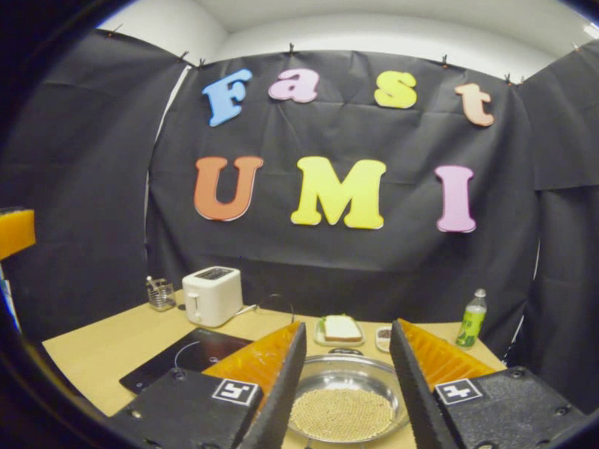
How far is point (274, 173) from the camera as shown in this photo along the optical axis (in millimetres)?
981

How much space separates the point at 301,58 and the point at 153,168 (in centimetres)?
96.6

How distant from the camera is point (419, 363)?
2.95 inches

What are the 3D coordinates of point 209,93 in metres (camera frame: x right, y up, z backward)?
(-0.489, 0.732, -0.975)

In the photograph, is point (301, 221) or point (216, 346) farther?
point (301, 221)

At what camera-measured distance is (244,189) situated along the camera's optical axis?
97.5 centimetres

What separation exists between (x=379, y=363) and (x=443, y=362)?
0.435 meters

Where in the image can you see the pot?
(344, 405)

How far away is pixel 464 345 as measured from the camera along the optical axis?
46.2cm

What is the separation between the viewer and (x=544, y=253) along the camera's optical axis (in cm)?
58.2

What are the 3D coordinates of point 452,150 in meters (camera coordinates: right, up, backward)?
(0.651, 0.384, -0.846)

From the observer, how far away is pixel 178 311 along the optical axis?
2.354 ft

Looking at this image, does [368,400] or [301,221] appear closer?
[368,400]

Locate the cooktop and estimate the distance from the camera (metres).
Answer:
(183, 356), 0.405 metres

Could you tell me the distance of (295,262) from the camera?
947mm

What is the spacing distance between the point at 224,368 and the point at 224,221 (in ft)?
3.086

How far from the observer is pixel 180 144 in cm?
96.2

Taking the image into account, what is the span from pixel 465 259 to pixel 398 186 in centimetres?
44.0

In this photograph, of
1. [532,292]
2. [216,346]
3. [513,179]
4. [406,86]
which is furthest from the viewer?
[406,86]
